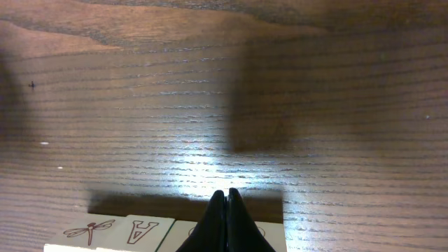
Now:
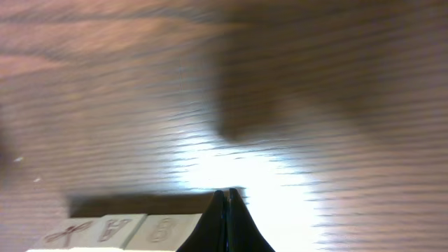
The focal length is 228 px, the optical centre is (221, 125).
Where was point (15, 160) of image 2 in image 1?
[40, 144]
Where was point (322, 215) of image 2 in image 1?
[371, 243]
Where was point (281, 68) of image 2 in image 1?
[350, 79]
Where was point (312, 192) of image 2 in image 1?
[364, 216]
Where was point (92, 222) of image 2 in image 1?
[115, 220]
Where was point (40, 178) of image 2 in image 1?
[63, 166]
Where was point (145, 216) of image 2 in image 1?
[173, 221]
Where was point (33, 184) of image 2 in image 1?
[54, 171]
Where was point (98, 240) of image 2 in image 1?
[127, 242]
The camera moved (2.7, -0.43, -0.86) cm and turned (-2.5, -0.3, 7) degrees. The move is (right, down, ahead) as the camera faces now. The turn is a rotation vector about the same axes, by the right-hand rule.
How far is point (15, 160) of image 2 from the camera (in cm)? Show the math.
Match in image 1: (40, 144)
Lens distortion: small
Corrected for the turn = (40, 144) rotated by (2.5, 0.3, -7) degrees = (46, 156)
Parallax in x = 46 - 15 = 31 px
Pixels from centre = 46 - 221 = -175 px
Depth = (focal length × move right - pixels from centre × move ahead) / parallax = (228 × 2.7 - (-175) × (-0.86)) / 31 = (615.6 - 150.5) / 31 = 465.1 / 31 = 15.0 cm
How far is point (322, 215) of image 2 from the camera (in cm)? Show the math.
Match in image 1: (371, 243)
Lens distortion: small
Corrected for the turn = (371, 243) rotated by (2.5, 0.3, -7) degrees = (382, 212)
Parallax in x = 382 - 322 = 60 px
Pixels from centre = 382 - 221 = 161 px
Depth = (focal length × move right - pixels from centre × move ahead) / parallax = (228 × 2.7 - 161 × (-0.86)) / 60 = (615.6 - (-138.46)) / 60 = 754.06 / 60 = 12.6 cm
